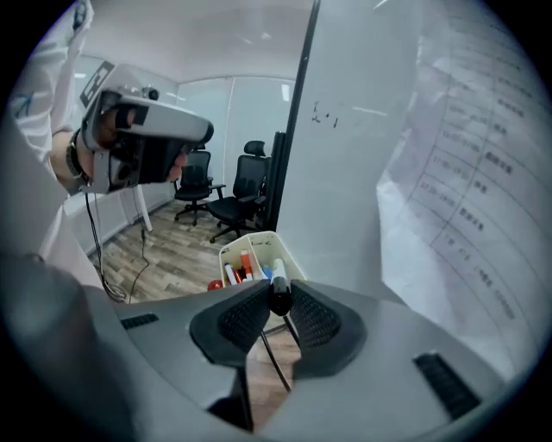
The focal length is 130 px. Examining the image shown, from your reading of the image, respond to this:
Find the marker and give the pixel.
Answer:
[277,275]

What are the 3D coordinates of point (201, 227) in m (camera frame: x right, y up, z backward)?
(-1.148, -0.137, -1.758)

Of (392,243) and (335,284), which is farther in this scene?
(335,284)

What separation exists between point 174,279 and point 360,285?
163.4 cm

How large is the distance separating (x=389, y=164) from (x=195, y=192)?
81.59 inches

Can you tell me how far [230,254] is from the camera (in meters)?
0.22

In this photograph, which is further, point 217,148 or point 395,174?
point 217,148

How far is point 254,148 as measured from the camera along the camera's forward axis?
149.7cm

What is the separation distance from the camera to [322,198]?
0.13m

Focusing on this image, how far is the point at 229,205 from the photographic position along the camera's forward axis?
148.8 centimetres

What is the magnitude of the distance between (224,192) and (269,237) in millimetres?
2507

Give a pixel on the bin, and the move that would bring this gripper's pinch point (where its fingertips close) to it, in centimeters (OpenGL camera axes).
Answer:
(246,239), offset (-5.0, 1.6, -11.5)

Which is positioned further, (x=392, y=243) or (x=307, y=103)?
(x=307, y=103)

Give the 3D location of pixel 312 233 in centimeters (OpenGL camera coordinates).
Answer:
(4.0, -1.8, -15.1)

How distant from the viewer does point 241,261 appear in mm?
229

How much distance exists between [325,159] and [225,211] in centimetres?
140.9

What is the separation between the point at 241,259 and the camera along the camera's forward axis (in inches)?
9.04

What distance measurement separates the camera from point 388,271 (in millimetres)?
59

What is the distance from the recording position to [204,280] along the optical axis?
1134 millimetres
